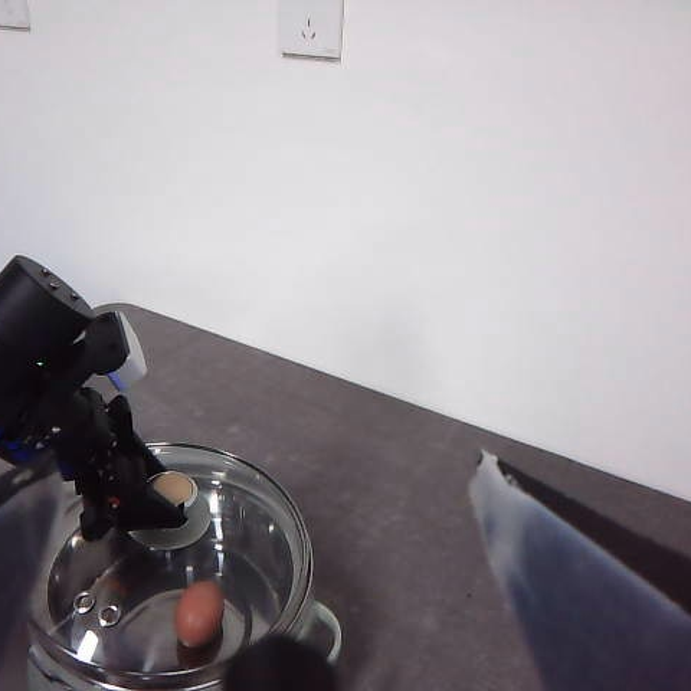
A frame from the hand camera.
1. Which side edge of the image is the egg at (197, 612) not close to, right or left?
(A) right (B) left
(A) right
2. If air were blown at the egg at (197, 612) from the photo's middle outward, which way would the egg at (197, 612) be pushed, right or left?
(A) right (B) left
(B) left
